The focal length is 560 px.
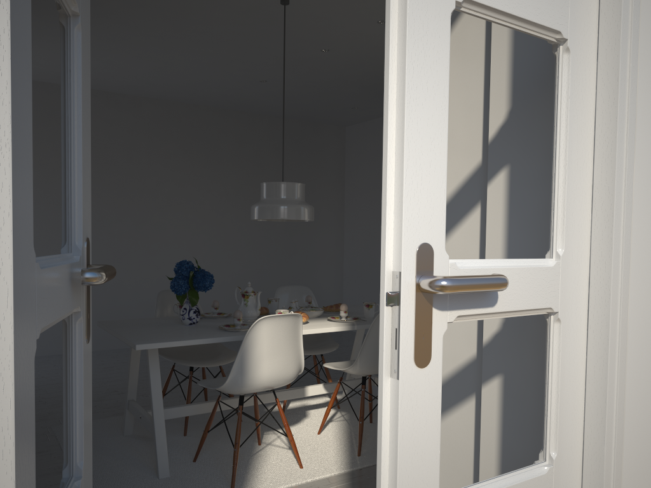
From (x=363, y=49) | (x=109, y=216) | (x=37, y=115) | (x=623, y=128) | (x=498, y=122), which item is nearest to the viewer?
(x=623, y=128)

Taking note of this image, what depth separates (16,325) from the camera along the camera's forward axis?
69cm

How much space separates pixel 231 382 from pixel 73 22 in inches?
70.0

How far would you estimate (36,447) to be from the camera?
304 centimetres

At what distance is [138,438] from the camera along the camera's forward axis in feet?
10.4

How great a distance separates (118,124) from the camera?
5.63m

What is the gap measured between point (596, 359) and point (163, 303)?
2843 millimetres

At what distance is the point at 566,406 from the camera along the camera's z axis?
1226 mm

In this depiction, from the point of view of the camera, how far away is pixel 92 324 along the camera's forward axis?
5584mm

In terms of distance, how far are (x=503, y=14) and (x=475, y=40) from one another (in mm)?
622

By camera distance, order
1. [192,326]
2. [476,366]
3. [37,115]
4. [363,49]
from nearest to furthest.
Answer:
[476,366] < [192,326] < [363,49] < [37,115]

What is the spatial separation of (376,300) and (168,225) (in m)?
2.52

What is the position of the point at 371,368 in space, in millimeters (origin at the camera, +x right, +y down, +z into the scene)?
(244, 544, 2980)

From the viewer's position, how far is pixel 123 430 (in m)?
3.20

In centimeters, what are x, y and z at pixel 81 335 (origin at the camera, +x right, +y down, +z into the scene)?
(-48, 14, 112)

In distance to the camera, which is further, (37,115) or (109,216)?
(109,216)

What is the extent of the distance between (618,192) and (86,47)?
115 centimetres

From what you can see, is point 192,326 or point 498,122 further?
point 192,326

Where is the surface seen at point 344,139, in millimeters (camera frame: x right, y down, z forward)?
(238, -1603, 7134)

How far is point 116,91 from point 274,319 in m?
4.02

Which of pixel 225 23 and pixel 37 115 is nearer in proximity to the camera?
pixel 225 23

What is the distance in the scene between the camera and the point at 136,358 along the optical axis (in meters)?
3.06

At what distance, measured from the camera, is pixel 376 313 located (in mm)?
3685
